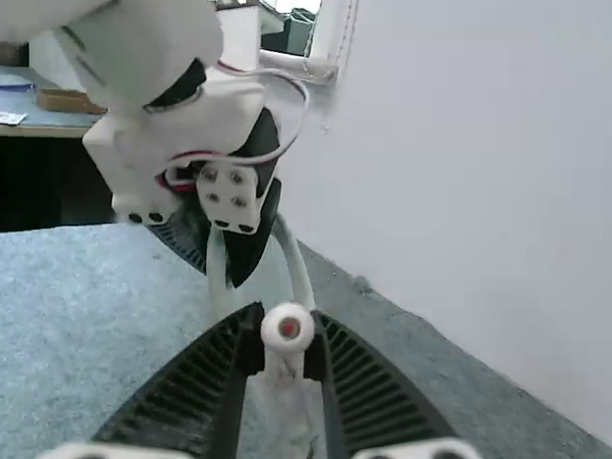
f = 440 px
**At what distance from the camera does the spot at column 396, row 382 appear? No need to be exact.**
9cm

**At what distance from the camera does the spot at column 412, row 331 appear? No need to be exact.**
47cm

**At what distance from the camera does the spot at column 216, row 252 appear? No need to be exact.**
21cm

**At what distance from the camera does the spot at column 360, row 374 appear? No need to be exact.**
10cm

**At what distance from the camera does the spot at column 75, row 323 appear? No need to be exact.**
38cm

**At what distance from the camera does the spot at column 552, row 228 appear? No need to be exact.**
44cm

